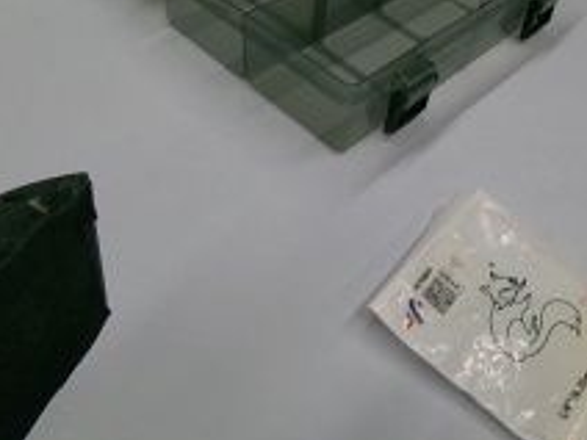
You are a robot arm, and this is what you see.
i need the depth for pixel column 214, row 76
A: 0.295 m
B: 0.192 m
A
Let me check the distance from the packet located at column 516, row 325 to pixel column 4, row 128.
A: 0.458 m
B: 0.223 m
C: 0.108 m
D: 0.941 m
B
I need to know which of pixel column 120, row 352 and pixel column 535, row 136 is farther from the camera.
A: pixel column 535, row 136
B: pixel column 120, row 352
A
